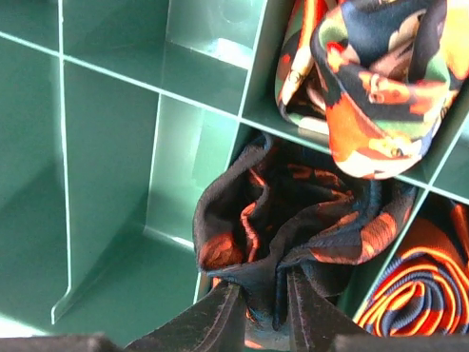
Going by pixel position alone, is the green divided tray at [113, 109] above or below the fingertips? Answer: above
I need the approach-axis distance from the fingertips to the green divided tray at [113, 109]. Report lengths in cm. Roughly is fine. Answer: 5 cm
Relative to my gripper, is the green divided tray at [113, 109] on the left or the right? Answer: left
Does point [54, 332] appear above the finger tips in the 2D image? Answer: no
